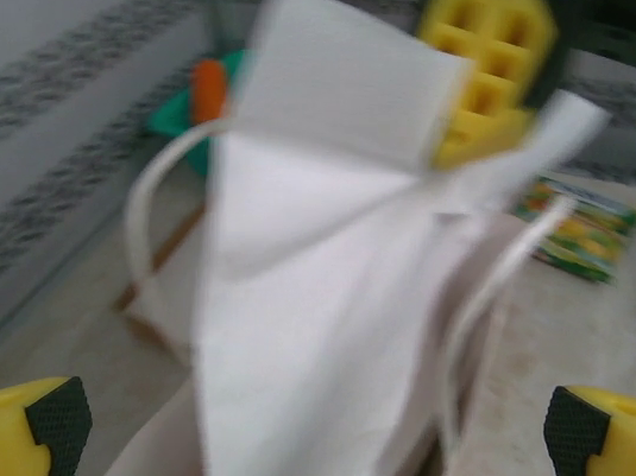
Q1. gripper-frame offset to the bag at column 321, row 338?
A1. Right: 0.002 m; down: 0.027 m; forward: 0.056 m.

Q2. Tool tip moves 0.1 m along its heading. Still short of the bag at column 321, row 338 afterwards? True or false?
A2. False.

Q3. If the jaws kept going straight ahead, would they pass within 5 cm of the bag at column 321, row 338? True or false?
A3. True.

